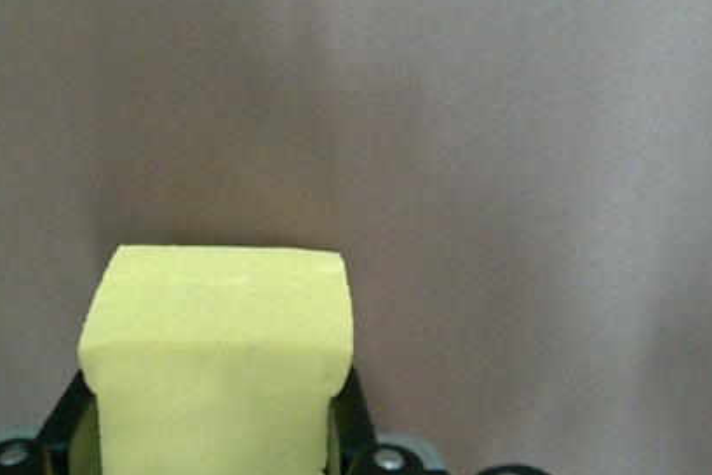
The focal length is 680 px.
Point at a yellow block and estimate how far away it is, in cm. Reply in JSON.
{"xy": [214, 350], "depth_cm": 13.6}
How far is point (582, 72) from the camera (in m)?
0.17
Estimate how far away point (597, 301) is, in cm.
18.7
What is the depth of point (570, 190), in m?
0.18
